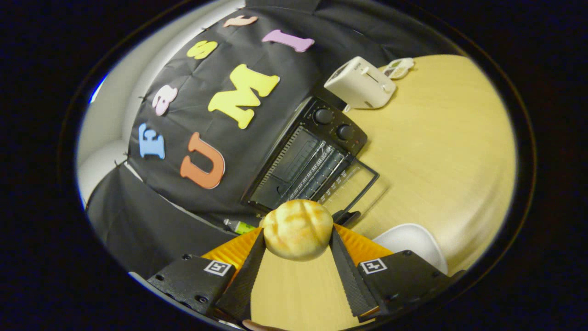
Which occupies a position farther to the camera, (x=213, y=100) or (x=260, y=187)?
(x=213, y=100)

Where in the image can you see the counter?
(441, 138)

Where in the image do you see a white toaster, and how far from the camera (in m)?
(361, 84), 0.304 m

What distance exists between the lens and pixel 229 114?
0.670 metres

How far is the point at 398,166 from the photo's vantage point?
0.235 meters

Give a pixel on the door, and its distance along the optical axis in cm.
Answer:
(350, 183), 34.0 cm

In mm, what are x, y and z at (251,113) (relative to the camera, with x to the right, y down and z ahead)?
(-238, -313, 672)

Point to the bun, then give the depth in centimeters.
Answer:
(297,229), 11.7 centimeters

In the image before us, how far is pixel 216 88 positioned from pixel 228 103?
0.159 m

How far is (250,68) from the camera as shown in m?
0.608

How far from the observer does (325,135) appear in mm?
315

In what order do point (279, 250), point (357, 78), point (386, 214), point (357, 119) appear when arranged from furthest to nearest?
point (357, 119) → point (357, 78) → point (386, 214) → point (279, 250)

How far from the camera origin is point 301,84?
0.637 m

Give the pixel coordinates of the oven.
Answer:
(307,162)

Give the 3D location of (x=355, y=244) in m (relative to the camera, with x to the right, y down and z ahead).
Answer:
(0.045, 0.069, 0.095)

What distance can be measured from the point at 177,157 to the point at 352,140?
3.098 feet

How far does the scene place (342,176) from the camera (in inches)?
14.46

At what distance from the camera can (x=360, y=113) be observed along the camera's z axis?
1.598 feet

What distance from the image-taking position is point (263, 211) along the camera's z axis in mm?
370

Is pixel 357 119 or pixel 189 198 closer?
pixel 357 119

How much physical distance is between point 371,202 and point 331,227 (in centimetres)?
16.0

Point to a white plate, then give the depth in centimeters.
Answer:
(406, 241), 13.6 centimeters

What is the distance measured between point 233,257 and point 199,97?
94.5 cm
